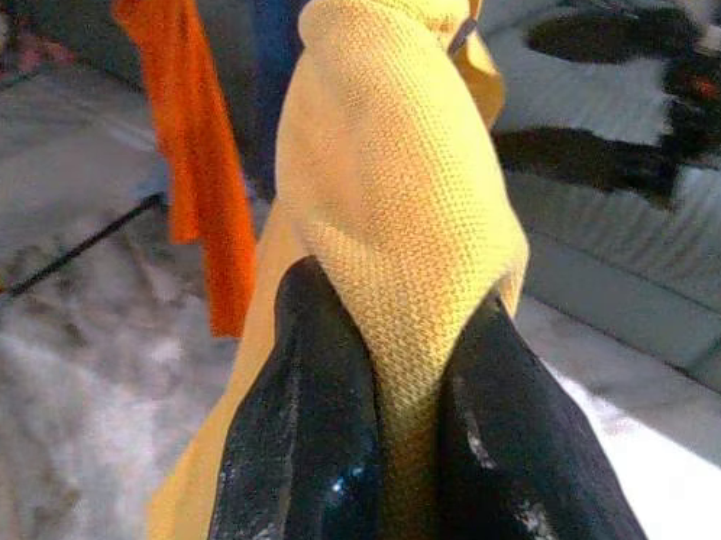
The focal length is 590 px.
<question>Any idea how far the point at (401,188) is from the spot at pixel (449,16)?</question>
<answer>About 1.9 inches</answer>
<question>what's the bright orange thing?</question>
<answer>a hanging strip of what looks like cloth</answer>
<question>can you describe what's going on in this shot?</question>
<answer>a gripper with two shiny black fingers is pinching some yellow fabric close to the camera. there's a strip of bright orange material hanging behind it on the left, and the background is a blurry mix of greys with some dark shapes at the upper right.</answer>
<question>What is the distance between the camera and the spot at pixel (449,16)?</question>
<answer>About 4.2 inches</answer>
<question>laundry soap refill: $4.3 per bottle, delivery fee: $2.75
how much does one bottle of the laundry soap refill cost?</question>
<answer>$4.3 per bottle</answer>
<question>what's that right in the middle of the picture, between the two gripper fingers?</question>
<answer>it's a piece of yellow woven or knit fabric, bunched up and held by the gripper.</answer>
